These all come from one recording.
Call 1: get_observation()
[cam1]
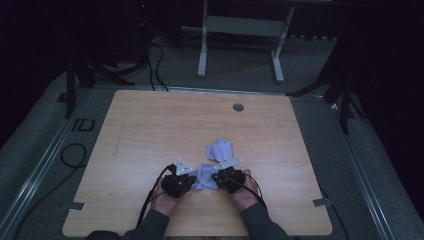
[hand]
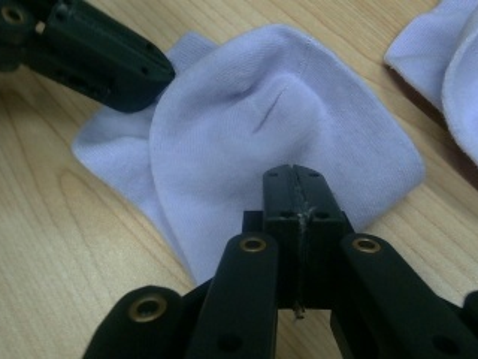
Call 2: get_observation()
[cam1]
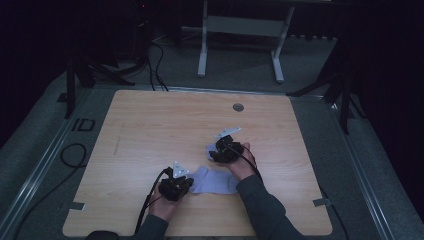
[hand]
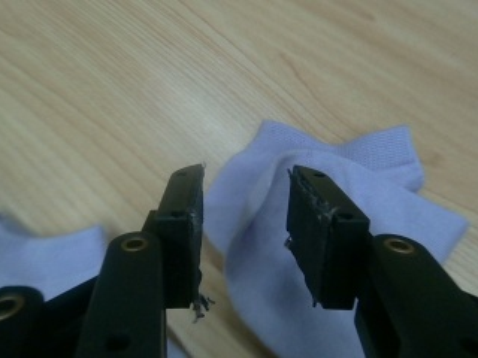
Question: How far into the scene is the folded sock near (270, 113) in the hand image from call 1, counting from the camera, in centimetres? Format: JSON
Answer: {"answer_cm": 11.1}

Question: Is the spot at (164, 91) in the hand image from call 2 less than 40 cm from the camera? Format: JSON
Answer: {"answer": true}

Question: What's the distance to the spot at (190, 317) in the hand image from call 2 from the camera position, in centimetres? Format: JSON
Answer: {"answer_cm": 13.3}

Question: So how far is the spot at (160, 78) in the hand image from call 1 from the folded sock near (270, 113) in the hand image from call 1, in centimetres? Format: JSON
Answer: {"answer_cm": 3.9}

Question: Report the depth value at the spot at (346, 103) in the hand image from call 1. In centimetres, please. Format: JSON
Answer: {"answer_cm": 9.6}

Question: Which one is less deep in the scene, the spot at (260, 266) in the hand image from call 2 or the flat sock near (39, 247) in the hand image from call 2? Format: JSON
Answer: {"answer": "spot at (260, 266) in the hand image from call 2"}

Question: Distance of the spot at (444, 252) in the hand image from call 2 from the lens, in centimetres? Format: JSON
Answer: {"answer_cm": 13.8}

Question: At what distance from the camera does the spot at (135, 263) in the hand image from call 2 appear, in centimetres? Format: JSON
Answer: {"answer_cm": 6.3}

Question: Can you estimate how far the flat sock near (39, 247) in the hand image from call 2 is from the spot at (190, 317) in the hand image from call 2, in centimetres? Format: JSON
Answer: {"answer_cm": 7.0}

